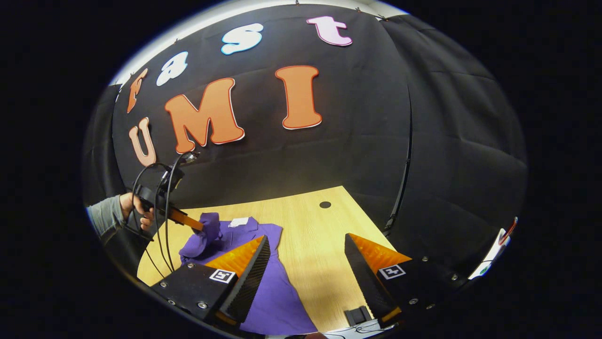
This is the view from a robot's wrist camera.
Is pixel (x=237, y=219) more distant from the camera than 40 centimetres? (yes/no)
yes
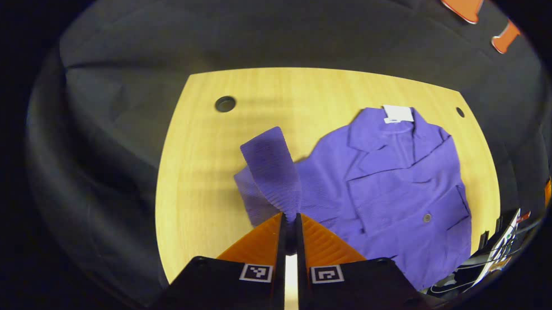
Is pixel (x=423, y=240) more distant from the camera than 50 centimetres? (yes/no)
no
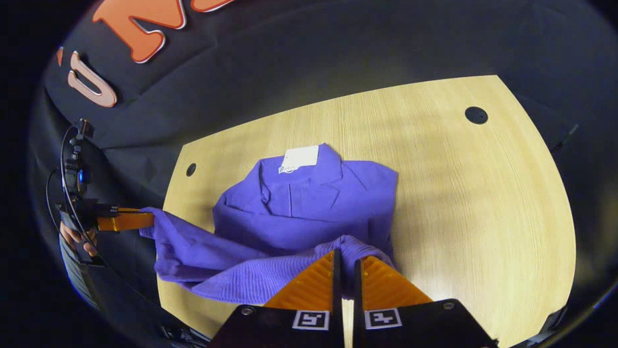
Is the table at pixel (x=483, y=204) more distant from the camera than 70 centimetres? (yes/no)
no
